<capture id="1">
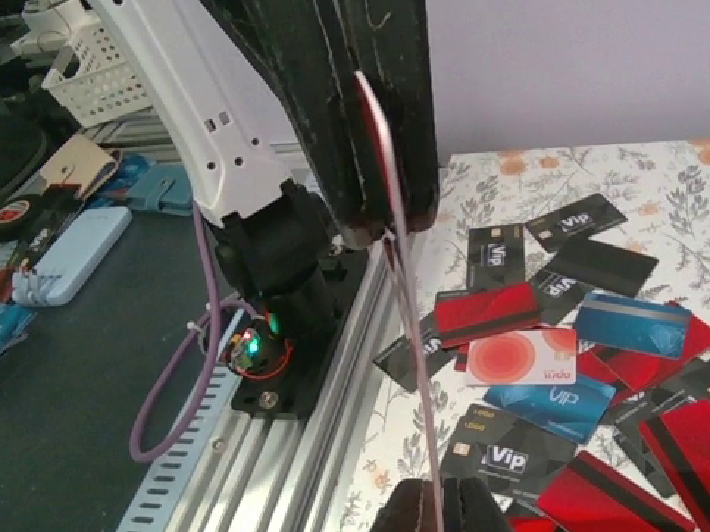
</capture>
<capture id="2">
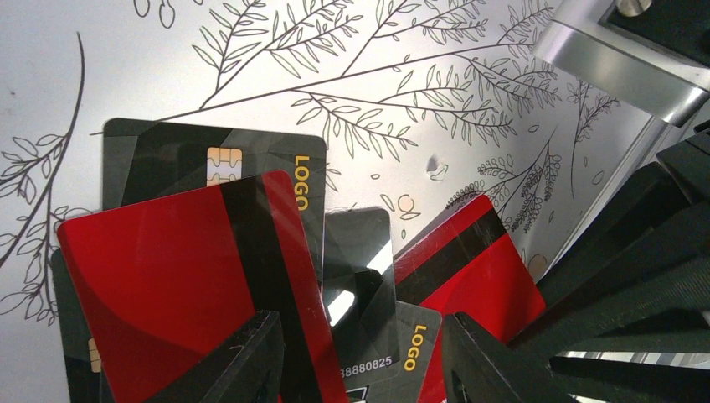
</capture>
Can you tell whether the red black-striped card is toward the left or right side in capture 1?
Right
